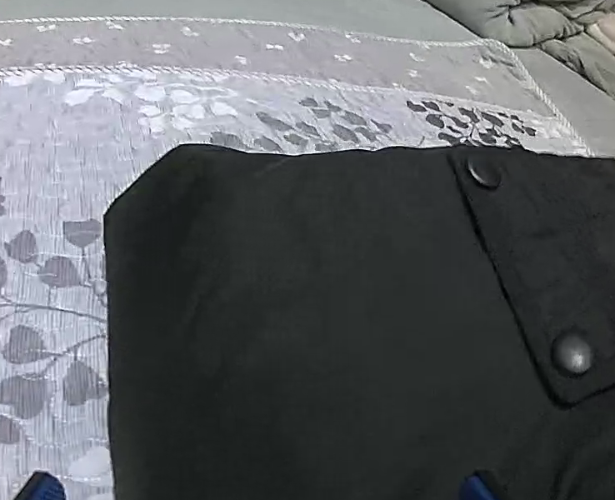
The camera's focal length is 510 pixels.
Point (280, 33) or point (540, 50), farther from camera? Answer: Point (540, 50)
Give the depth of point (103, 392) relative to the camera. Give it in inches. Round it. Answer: 9 inches
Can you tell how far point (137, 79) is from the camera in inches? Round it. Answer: 17 inches
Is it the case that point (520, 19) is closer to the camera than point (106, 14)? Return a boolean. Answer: False
